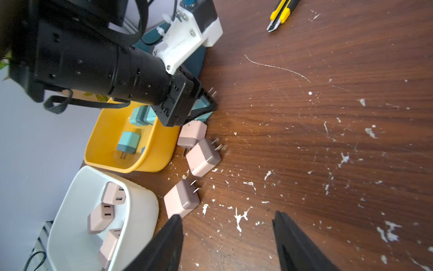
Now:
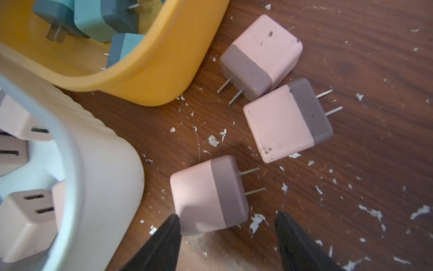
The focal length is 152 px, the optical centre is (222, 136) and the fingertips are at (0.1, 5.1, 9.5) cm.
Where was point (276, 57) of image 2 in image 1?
[192, 133]
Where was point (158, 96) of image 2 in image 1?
[156, 165]
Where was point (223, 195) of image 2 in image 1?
[181, 198]
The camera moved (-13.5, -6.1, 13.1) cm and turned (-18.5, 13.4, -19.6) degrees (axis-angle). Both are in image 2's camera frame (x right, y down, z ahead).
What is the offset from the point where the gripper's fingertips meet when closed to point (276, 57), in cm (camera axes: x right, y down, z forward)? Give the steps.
Same point in image 1: (192, 133)
Lens distortion: small
Without the rotation = (192, 133) rotated by (18.5, -13.4, 19.6) degrees = (162, 62)
Shift in x = 162 - 276 = -114 px
Pixels from centre = 162 - 222 = -60 px
Depth = (focal length × move right - pixels from centre × move ahead) / shift = (152 × (-13.5) - (-60) × 13.1) / (-114) = (-2052 - (-786)) / (-114) = -1266 / (-114) = 11.1 cm
Right of the camera ≈ 3.9 cm
Down from the camera ≈ -5.3 cm
From the fingertips = (right, down, depth) - fingertips = (3.9, -5.3, 11.1) - (0.1, 5.1, 9.5) = (3.8, -10.4, 1.6) cm
Between the fingers? no
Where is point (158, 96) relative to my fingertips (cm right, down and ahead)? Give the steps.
Same point in image 1: (156, 165)
Lens distortion: small
Without the rotation = (156, 165) rotated by (18.5, -13.4, 19.6) degrees = (109, 82)
Shift in x = 109 - 158 = -49 px
Pixels from centre = 109 - 222 = -113 px
Depth = (focal length × move right - pixels from centre × move ahead) / shift = (152 × (-13.5) - (-113) × 13.1) / (-49) = (-2052 - (-1480.3)) / (-49) = -571.7 / (-49) = 11.7 cm
Right of the camera ≈ -4.9 cm
Down from the camera ≈ -2.9 cm
From the fingertips = (right, down, depth) - fingertips = (-4.9, -2.9, 11.7) - (0.1, 5.1, 9.5) = (-5.0, -8.0, 2.2) cm
Between the fingers? no
